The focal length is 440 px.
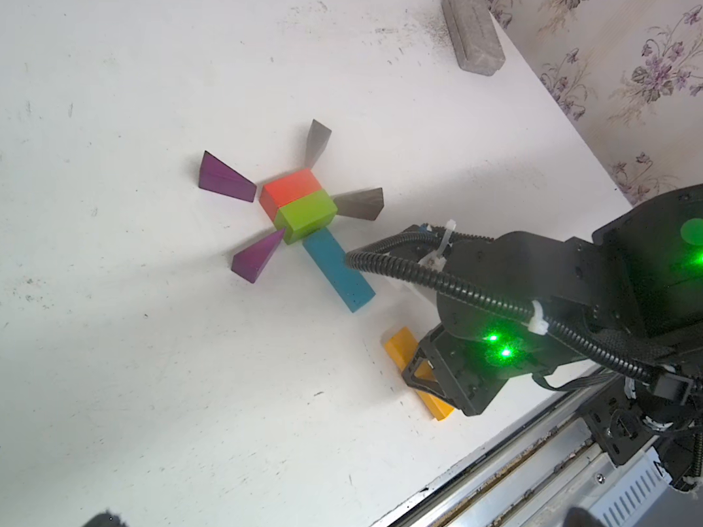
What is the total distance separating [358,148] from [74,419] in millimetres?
413

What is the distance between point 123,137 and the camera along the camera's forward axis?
0.462 m

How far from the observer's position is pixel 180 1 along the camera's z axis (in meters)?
0.578

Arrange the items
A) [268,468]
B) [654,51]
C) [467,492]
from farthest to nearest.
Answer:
[654,51]
[467,492]
[268,468]

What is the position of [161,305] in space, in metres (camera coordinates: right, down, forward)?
(-0.175, 0.037, 0.399)

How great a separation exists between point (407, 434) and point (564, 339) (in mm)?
228

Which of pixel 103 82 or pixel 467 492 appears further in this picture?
pixel 103 82

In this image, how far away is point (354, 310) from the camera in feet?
1.521

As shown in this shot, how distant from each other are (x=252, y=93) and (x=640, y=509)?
24.88 inches

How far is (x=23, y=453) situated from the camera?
0.317 metres

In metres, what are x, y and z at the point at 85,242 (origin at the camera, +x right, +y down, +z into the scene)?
(-0.244, -0.018, 0.401)

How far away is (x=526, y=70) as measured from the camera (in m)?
0.803

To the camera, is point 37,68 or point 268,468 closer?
point 268,468

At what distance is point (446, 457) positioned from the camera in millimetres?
429

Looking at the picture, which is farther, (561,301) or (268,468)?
(268,468)

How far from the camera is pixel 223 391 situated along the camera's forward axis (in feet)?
1.261

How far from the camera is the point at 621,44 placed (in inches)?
30.28

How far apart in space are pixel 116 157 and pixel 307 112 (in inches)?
9.22

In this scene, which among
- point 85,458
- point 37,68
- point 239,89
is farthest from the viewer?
point 239,89

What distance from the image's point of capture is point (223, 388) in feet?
1.264

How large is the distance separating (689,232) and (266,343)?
32.8cm

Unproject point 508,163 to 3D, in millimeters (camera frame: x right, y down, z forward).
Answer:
(231, -137, 666)

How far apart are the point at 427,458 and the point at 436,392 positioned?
0.206 ft
